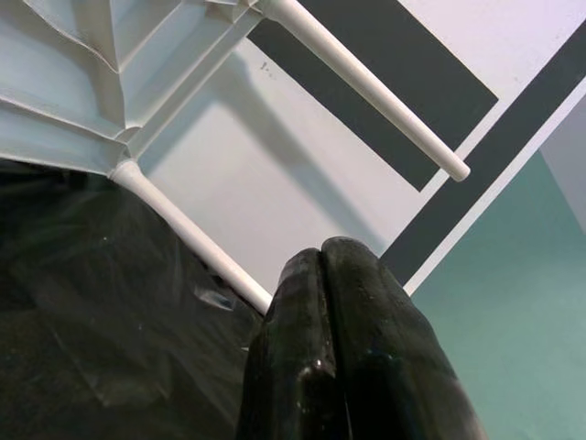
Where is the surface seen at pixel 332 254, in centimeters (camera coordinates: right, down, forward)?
(0.9, 0.9, 8.1)

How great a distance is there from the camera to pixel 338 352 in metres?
0.062

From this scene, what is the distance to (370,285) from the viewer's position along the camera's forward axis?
0.068 m

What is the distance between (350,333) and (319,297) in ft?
0.035

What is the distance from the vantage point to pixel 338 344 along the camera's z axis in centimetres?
6.2

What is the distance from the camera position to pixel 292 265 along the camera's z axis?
8.3 centimetres

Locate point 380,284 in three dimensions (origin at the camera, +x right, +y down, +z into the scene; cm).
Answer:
(1.6, 1.3, 6.9)

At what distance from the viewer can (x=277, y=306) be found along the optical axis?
6.9 centimetres

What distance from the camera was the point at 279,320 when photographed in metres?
0.065

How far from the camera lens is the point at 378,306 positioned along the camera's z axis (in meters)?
0.063

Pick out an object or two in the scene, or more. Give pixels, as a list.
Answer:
- teal wall (514,302)

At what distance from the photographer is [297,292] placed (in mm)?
70
